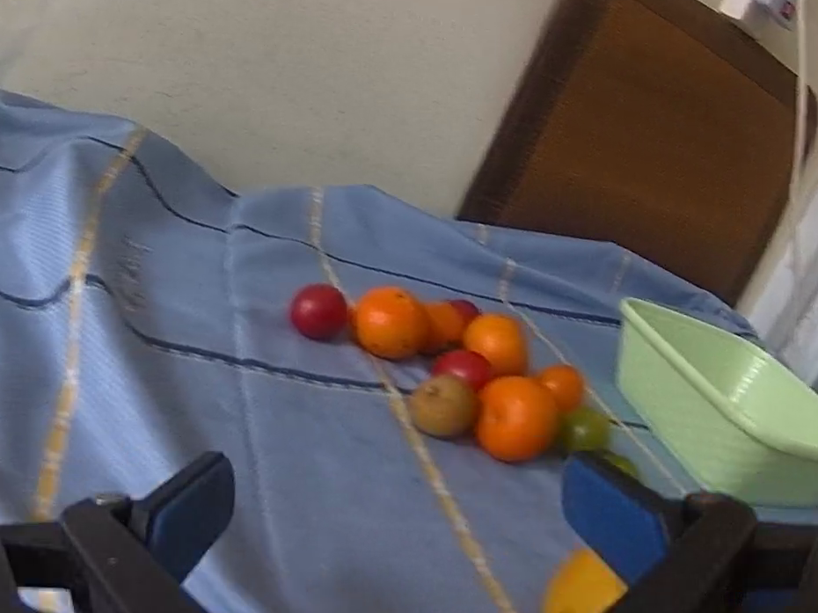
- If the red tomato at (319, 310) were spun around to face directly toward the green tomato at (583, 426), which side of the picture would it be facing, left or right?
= right
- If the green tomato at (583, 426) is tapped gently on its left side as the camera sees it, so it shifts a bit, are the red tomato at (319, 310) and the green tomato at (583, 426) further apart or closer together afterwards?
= further apart
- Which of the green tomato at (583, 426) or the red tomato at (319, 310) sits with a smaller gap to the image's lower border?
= the green tomato
